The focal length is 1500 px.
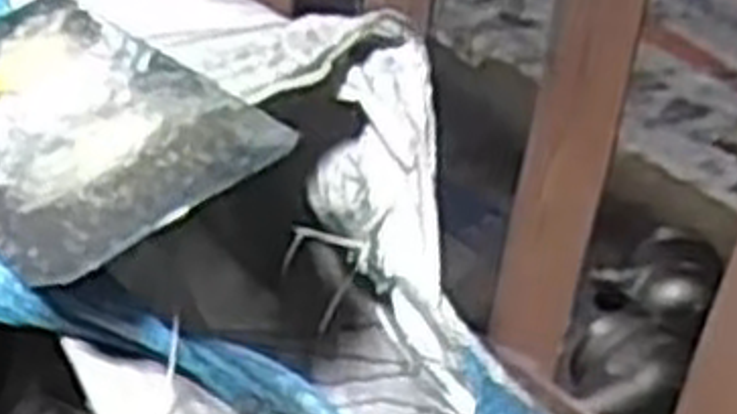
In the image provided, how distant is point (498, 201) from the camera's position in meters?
1.392

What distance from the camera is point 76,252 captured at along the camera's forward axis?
1.768 feet

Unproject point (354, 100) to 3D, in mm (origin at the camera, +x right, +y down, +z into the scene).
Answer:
(-6, -44, 636)

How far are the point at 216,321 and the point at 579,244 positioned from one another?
0.219 metres

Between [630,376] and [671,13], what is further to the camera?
[671,13]

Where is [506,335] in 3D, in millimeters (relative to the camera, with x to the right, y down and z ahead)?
(64, 60, 708)

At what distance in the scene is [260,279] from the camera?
835mm

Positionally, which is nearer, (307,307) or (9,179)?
(9,179)

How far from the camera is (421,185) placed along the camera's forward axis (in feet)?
2.004

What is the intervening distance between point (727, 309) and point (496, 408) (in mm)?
110

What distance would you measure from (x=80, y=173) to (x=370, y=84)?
0.129 metres

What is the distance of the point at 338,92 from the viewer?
63.2 cm

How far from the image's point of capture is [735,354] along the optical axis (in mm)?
625

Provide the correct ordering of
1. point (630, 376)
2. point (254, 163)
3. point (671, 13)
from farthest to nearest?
1. point (671, 13)
2. point (630, 376)
3. point (254, 163)

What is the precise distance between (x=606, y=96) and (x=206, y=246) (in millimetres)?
239

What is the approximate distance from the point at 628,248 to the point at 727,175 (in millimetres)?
262

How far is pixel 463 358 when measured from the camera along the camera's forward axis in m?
0.608

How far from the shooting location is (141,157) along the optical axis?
1.908 feet

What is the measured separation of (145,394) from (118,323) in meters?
0.031

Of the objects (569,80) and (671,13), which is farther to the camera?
(671,13)

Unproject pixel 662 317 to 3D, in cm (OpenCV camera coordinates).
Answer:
(22.8, 8.7, 120.0)

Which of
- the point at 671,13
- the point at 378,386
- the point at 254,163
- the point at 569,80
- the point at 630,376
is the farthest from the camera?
the point at 671,13

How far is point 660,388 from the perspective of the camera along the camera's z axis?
1145 mm
